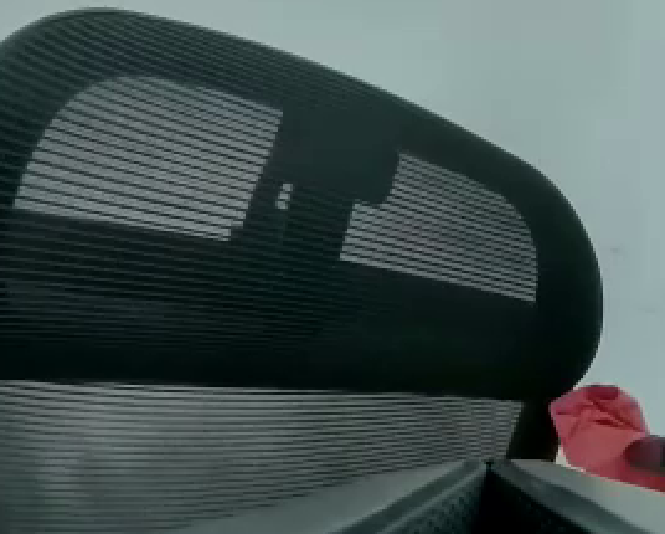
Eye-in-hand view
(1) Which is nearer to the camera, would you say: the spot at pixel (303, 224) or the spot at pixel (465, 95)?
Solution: The spot at pixel (303, 224).
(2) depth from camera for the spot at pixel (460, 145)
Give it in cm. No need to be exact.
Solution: 21 cm.
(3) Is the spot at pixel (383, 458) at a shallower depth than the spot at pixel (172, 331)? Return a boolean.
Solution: False
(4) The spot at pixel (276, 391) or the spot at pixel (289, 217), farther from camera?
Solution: The spot at pixel (276, 391).
